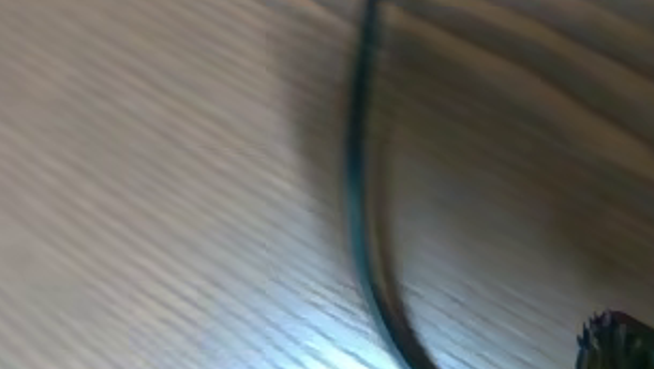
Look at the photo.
Query: i need the depth for pixel (462,52)
In centimeters, please.
Result: 17.0
Query: i need the depth for pixel (558,95)
In centimeters, please.
Result: 16.5
Query: i need the depth for pixel (537,110)
In centimeters, please.
Result: 16.6
Query: i need the depth for pixel (387,243)
In centimeters, please.
Result: 17.4
Query: i need the depth for pixel (63,202)
In centimeters, please.
Result: 19.6
Query: i need the depth for pixel (592,286)
In centimeters, please.
Result: 16.3
